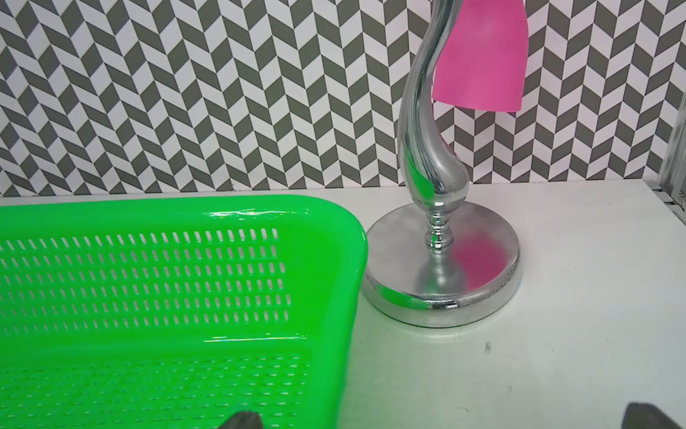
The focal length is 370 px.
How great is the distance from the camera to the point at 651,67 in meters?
0.356

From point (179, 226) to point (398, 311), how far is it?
16.8 centimetres

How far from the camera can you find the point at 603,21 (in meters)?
0.345

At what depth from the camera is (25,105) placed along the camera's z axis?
1.653 ft

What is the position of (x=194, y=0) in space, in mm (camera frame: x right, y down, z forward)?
(-151, -209, 408)

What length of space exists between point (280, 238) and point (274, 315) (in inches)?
2.43

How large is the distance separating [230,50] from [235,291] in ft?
0.866

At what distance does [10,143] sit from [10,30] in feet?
0.451

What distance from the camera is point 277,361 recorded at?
0.935 feet

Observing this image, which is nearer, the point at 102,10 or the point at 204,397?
the point at 204,397

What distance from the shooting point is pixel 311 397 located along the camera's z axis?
0.509ft

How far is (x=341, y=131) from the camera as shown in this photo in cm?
45.4

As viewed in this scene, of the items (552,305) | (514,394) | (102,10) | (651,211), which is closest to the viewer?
(514,394)

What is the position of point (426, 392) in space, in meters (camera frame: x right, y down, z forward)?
(0.057, 0.109, 0.244)

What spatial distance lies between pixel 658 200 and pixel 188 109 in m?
0.557

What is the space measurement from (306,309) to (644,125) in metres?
0.425

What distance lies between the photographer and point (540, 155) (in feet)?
1.392

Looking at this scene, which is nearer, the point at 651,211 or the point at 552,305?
the point at 552,305

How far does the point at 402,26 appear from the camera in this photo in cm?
38.2

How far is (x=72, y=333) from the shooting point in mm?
320

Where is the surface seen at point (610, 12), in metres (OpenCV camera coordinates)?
(0.276, -0.195, 0.339)

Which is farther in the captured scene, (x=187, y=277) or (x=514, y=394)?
(x=187, y=277)

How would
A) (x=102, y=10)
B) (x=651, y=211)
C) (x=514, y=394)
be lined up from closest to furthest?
(x=514, y=394), (x=651, y=211), (x=102, y=10)
